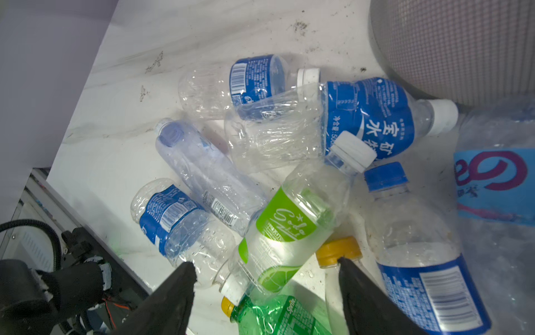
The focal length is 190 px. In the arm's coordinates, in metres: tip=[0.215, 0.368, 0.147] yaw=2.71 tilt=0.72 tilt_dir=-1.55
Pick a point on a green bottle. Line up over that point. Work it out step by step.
Green bottle: at (277, 316)
Spot straight below the gripper: (289, 242)
Offset right in the picture ≈ -0.022 m
Offset up in the picture ≈ -0.074 m
Picture right, in the arm's axes = (cos(yaw), sin(yaw)) = (cos(2.71), sin(2.71)) = (-0.908, 0.418)
Picture up, in the arm's axes = (-sin(yaw), cos(yaw)) = (-0.418, -0.908)
Move = offset right * picture right + offset up * picture up = -0.022 * (-0.908, 0.418) + (-0.074) * (-0.418, -0.908) = (0.051, 0.058) m
New position = tip + move = (0.215, 0.368) + (0.051, 0.058) = (0.266, 0.426) m
Length of the move = sqrt(0.051^2 + 0.058^2) = 0.077 m
Lined up before moving (within 0.02 m)? 0.077 >= 0.02, so no
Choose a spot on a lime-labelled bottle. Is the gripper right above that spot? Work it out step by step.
Lime-labelled bottle: at (286, 220)
Spot straight below the gripper: (289, 242)
Offset right in the picture ≈ -0.002 m
Offset up in the picture ≈ 0.016 m
Picture right, in the arm's axes = (cos(yaw), sin(yaw)) = (cos(2.71), sin(2.71)) = (-0.908, 0.418)
Picture up, in the arm's axes = (-sin(yaw), cos(yaw)) = (-0.418, -0.908)
Move = offset right * picture right + offset up * picture up = -0.002 * (-0.908, 0.418) + 0.016 * (-0.418, -0.908) = (-0.005, -0.015) m
New position = tip + move = (0.215, 0.368) + (-0.005, -0.015) = (0.210, 0.353) m
Length of the move = sqrt((-0.005)^2 + (-0.015)^2) = 0.016 m
Lined up (within 0.02 m)? 0.016 < 0.02, so yes
